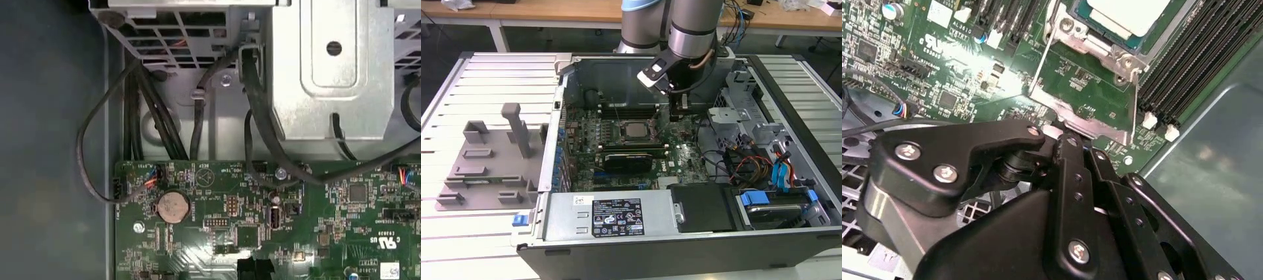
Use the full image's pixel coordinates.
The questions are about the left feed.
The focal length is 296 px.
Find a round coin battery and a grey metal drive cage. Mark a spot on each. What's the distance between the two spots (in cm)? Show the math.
Round coin battery: at (173, 208), depth ≈ 19.1 cm
Grey metal drive cage: at (331, 59), depth ≈ 11.5 cm
Difference across the image ≈ 10.6 cm
Depth difference = 19.1 - 11.5 = 7.6 cm
Total distance = √(difference across the image² + depth difference²) = √(10.6² + 7.6²) = 13.0 cm
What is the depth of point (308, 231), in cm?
19.9
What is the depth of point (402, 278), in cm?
20.0
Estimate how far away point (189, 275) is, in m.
0.20
